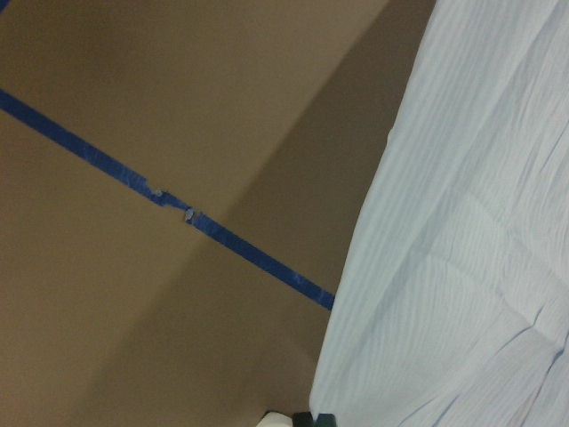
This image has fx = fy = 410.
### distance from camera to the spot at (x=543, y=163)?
11.7 in

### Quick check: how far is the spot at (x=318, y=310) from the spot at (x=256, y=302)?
1.7 in

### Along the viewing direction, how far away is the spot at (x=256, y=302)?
10.6 in

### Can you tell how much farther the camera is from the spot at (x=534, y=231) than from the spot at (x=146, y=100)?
2.1 in

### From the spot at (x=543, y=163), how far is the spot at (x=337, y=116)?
6.2 in

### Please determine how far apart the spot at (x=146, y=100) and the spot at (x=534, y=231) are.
11.2 in

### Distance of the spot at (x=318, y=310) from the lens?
10.9 in

